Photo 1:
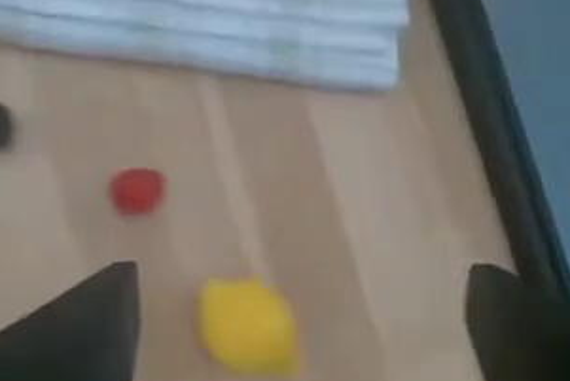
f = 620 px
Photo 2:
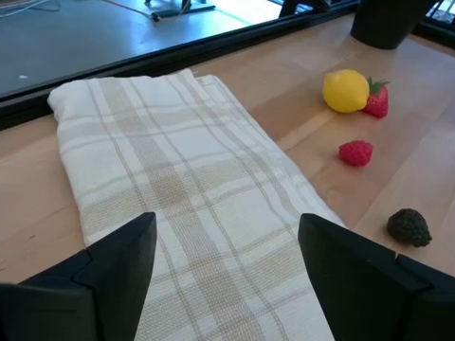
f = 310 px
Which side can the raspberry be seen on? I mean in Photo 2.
right
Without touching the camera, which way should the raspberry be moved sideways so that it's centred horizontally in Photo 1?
right
